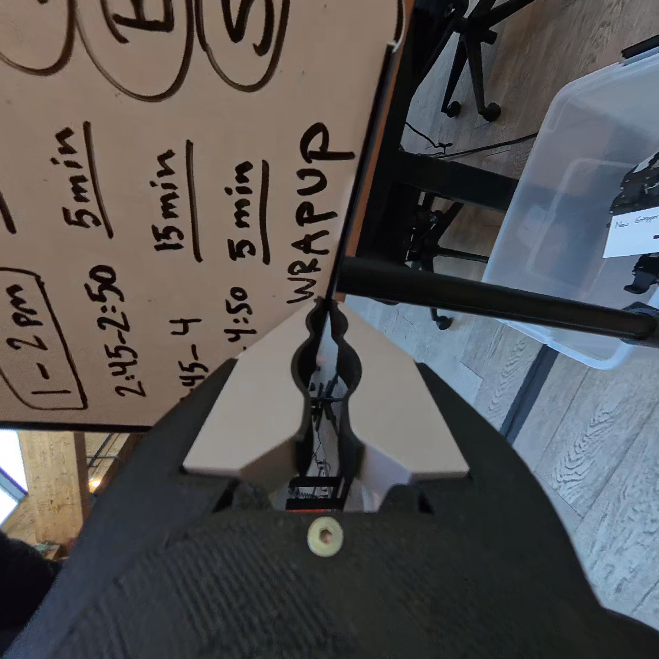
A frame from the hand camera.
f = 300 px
Q: Looking at this photo, what's the depth of the spot at (391, 4)? Tell me briefly.
A: Estimated at 88 mm.
Q: Which of the spot at (267, 278) and the spot at (338, 6) is the camera farther from? Tell me briefly.
A: That's the spot at (267, 278).
Q: For this image, is the camera closer to the spot at (397, 192) or not, when compared with the spot at (44, 442)?
A: Yep
Q: Quick one: depth of the spot at (447, 233)? Tell me briefly.
A: About 1607 mm from the camera.
